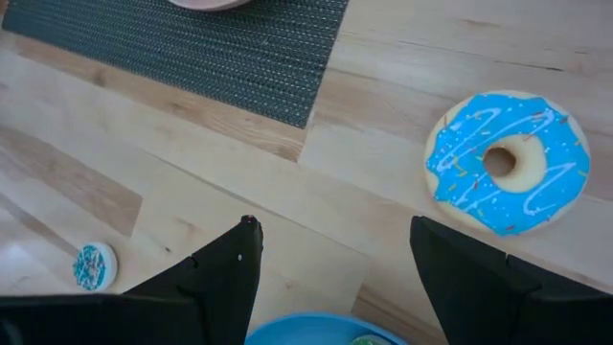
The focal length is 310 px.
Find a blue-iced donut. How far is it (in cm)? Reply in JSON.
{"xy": [510, 120], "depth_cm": 17.0}
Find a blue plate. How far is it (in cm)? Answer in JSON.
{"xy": [322, 329], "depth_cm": 21.9}
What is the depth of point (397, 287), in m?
0.215
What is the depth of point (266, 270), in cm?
25.4
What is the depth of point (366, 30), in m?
0.232
